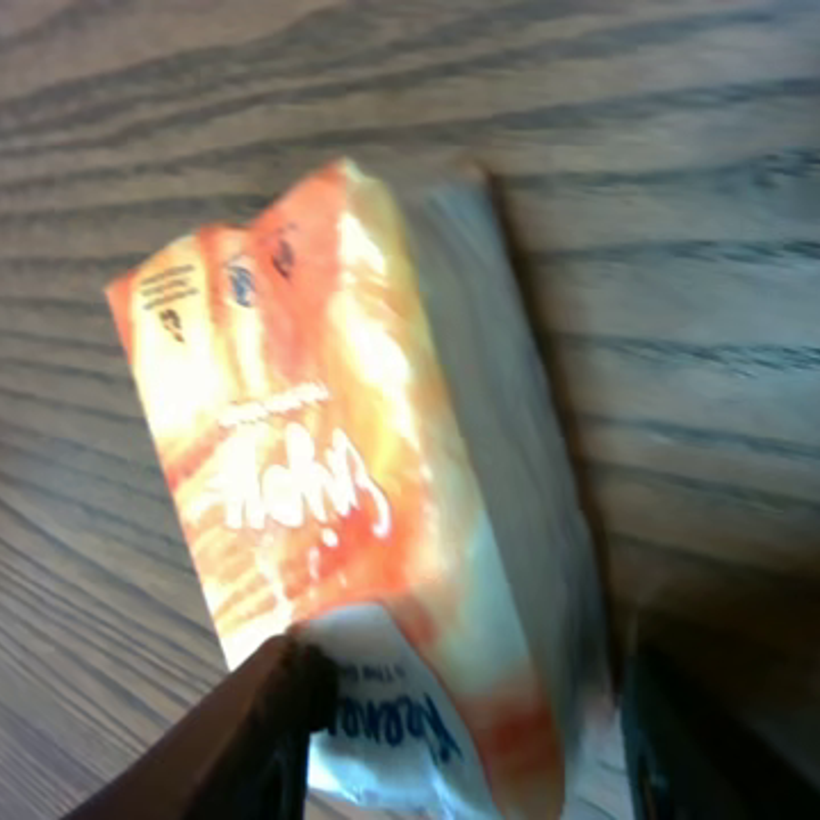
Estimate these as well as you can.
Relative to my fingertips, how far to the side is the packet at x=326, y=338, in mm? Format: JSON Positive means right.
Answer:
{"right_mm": -16}
